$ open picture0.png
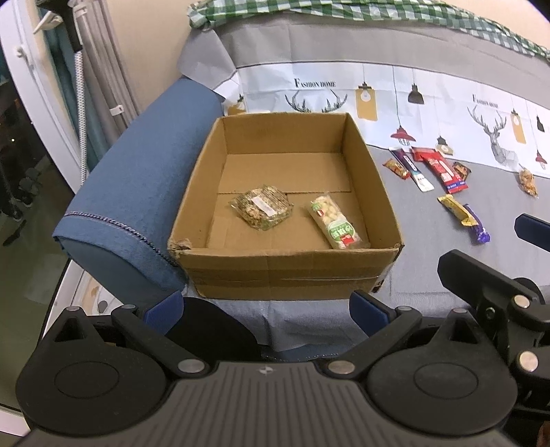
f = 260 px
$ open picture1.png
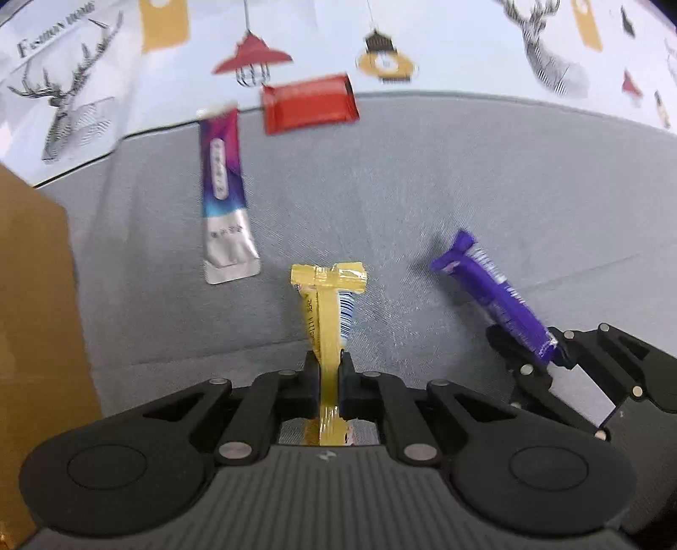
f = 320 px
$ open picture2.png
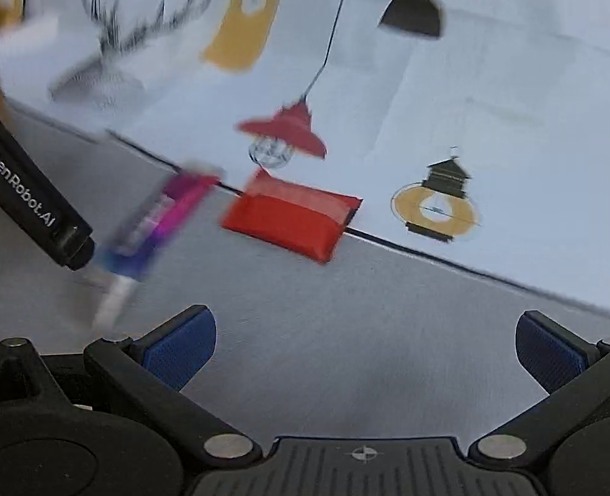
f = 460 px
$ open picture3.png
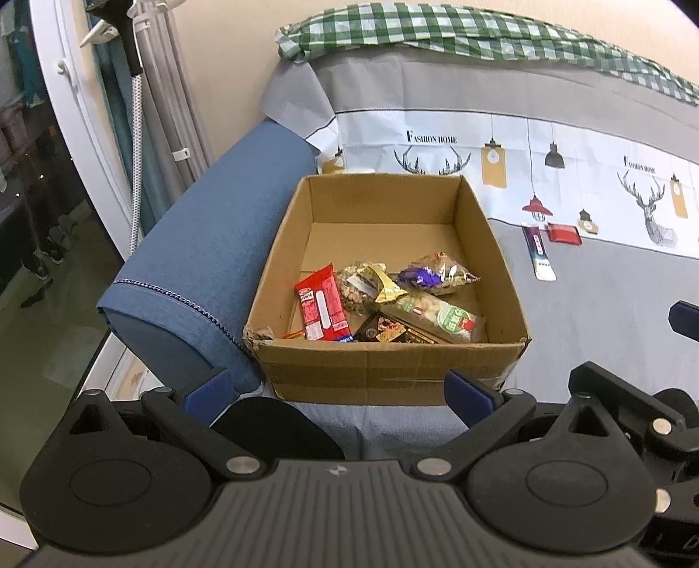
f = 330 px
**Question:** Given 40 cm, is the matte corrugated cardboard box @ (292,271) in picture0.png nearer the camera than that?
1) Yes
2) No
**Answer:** 1

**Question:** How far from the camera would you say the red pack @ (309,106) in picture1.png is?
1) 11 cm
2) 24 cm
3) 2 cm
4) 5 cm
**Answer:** 2

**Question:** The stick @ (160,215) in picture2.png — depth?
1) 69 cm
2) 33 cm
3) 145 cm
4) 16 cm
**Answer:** 2

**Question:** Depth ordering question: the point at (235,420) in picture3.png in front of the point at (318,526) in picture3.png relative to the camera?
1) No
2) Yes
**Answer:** 1

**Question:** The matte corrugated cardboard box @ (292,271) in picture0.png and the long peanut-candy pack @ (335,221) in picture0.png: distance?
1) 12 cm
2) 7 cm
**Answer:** 1

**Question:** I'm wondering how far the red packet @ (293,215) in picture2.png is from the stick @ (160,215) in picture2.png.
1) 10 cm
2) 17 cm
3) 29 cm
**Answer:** 1

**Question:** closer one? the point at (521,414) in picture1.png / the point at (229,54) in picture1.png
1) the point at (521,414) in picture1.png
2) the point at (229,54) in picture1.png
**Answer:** 1

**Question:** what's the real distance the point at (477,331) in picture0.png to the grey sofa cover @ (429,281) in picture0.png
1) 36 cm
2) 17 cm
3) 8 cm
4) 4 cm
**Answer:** 1

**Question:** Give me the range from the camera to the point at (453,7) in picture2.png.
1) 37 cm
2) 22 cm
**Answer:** 1

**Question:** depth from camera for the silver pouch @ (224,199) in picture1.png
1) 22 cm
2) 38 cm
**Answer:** 1

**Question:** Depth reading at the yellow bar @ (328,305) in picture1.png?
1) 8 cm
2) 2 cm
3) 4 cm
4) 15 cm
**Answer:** 4

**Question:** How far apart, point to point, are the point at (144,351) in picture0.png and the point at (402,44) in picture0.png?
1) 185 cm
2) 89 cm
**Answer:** 2

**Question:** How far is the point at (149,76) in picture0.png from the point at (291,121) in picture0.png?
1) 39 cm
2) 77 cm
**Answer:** 2

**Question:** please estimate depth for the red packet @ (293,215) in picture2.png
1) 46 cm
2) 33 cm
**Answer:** 2

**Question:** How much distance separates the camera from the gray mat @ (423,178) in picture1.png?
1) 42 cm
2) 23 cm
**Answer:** 2

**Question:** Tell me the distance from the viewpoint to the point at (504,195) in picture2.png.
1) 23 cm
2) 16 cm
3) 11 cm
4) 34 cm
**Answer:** 4

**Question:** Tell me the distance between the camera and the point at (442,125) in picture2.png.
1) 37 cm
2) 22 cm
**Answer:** 1

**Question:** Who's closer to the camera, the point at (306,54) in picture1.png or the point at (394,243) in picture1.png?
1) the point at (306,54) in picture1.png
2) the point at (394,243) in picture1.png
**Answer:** 2

